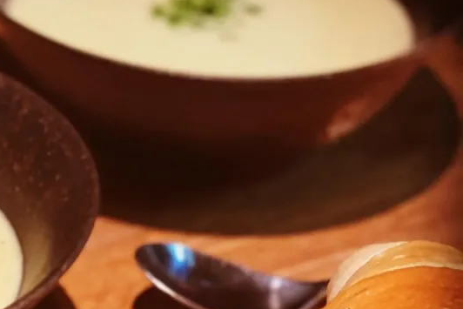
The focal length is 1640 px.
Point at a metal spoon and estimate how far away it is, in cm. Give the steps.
Pixel: (229, 287)
Edges: (135, 258), (318, 307)
Span in pixels = sqrt((318 - 135)^2 + (307 - 258)^2) = 189 px
Real span ≈ 6.4 cm
Depth = focal length * real span / span in pixels = 1640 * 6.4 / 189 = 55.5 cm
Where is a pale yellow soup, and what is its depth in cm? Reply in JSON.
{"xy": [232, 46], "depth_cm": 65.7}
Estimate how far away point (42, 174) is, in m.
0.530
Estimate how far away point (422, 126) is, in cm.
67.4
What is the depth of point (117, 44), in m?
0.657
